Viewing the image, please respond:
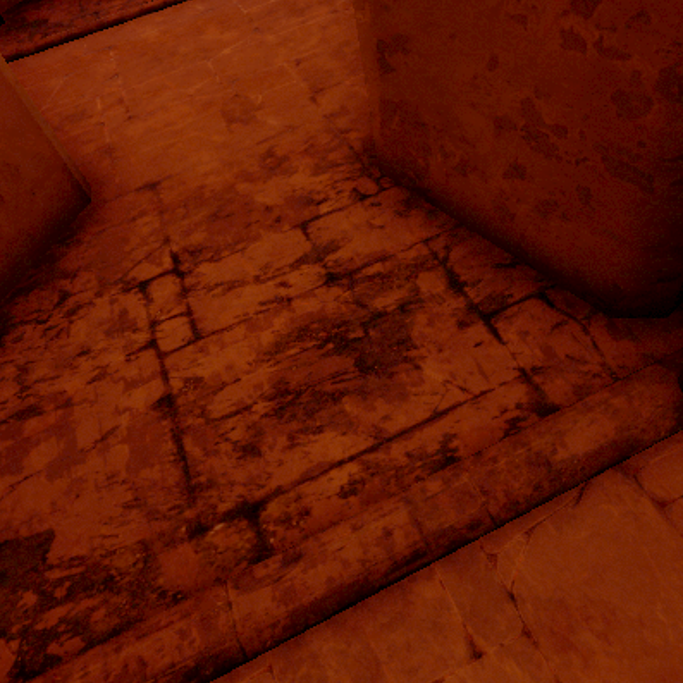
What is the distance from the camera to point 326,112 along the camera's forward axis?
183 inches

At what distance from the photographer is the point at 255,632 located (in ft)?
8.10

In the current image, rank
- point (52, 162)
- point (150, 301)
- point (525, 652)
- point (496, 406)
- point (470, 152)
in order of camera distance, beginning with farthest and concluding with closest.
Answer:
1. point (52, 162)
2. point (150, 301)
3. point (470, 152)
4. point (496, 406)
5. point (525, 652)

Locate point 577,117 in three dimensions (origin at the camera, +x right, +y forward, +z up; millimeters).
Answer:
(1049, 2344, 1000)

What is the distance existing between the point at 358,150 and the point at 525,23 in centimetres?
214

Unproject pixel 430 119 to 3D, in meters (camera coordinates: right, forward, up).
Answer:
(0.54, 3.18, 1.34)

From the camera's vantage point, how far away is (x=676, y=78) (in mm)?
1891

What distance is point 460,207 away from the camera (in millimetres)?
3515

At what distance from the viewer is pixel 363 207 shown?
3.89 meters

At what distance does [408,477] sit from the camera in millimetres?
2747

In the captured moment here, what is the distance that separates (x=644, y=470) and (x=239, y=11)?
20.5ft

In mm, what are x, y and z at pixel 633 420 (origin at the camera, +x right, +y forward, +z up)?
(1410, 2651, -369)

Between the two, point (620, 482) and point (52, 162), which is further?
point (52, 162)

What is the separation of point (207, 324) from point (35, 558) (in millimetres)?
1509

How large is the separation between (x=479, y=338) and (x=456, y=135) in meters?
1.18

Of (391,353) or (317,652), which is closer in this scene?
(317,652)

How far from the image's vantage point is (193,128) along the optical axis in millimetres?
4873

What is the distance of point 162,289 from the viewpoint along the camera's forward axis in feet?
12.4

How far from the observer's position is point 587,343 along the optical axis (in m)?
2.97

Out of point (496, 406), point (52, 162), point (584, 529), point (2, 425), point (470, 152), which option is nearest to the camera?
point (584, 529)

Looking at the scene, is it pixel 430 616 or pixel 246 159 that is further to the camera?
pixel 246 159

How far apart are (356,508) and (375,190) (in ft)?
7.54

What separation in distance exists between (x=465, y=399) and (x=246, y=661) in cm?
155
